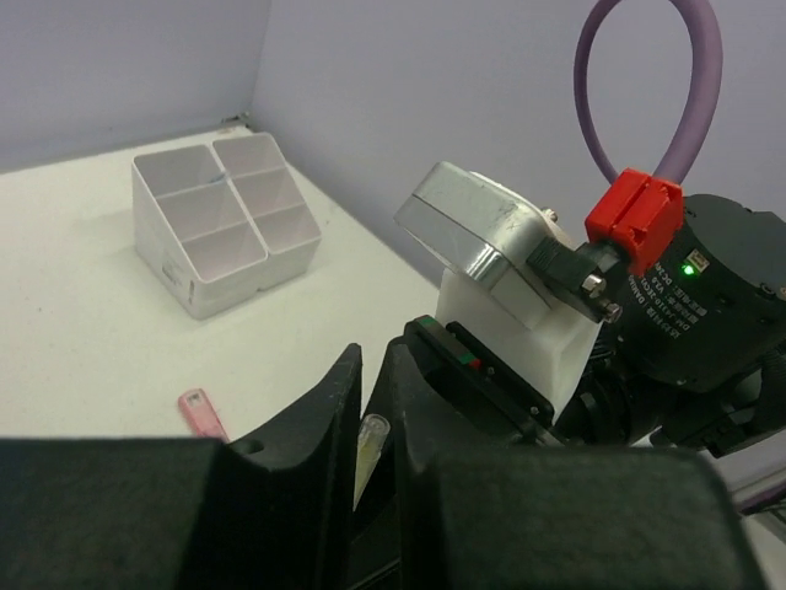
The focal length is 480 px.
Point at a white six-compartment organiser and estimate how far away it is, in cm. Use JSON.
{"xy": [225, 226], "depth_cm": 56.1}
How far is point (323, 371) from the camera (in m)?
0.591
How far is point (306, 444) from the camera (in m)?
0.074
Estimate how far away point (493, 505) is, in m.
0.034
